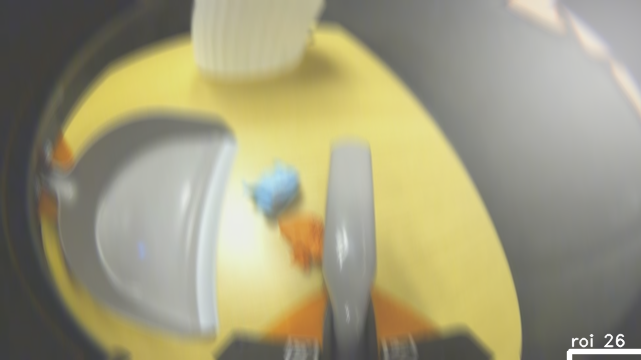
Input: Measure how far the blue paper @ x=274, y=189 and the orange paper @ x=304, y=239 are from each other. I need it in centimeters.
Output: Looks like 4.9 cm.
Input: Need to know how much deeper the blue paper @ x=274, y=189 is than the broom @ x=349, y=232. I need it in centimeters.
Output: 5.0 cm more distance.
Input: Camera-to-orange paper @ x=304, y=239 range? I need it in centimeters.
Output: 14.9 cm, roughly.
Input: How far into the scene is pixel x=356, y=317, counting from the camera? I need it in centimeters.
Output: 8.8 cm from the camera.
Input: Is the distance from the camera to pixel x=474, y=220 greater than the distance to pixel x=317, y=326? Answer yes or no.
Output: yes
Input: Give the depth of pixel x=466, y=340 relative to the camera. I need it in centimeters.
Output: I'd estimate 4.6 cm.
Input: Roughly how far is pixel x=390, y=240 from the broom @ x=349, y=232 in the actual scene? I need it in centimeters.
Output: Estimated: 8.5 cm.
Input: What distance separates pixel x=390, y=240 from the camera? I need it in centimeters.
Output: Depth: 17.8 cm.
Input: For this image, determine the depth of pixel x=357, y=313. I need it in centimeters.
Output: Approximately 9.0 cm.
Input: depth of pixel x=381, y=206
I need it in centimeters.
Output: It's 19.6 cm away.
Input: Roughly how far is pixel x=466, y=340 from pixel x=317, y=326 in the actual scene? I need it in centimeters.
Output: About 7.2 cm, straight-line.
